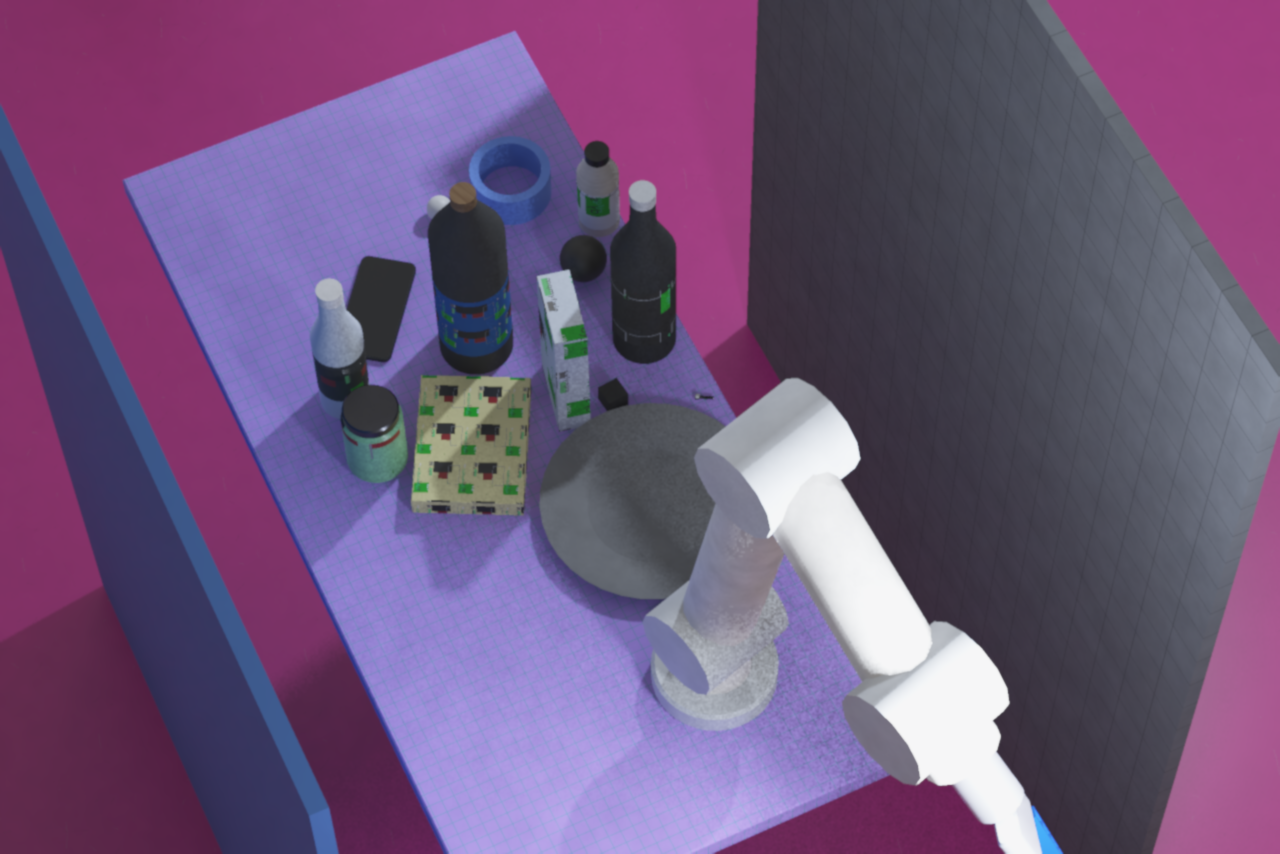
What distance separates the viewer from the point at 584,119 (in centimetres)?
535.2

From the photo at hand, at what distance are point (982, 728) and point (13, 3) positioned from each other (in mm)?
2782

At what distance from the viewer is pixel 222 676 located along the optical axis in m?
3.51

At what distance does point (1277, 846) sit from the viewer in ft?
15.44

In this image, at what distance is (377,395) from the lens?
3865mm

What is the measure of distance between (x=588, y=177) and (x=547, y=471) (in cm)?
36.2

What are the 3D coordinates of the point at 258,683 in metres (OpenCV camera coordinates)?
(-0.364, 0.245, 3.249)

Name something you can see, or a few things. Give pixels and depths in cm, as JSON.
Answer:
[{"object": "block", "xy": [612, 395], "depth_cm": 396.6}, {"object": "box", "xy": [564, 350], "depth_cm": 382.2}]

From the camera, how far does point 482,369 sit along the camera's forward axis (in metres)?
4.00

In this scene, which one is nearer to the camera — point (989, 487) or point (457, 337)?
point (457, 337)

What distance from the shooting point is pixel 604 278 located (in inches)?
160.66

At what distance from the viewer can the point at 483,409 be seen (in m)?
3.96

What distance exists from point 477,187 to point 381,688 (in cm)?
65.5

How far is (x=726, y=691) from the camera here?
3.75m

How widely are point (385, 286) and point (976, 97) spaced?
2.452ft

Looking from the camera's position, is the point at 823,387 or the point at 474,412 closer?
the point at 474,412

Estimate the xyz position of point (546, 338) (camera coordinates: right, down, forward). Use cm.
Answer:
(-10.7, -10.1, 388.8)

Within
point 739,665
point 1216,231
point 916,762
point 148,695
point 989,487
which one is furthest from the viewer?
point 1216,231
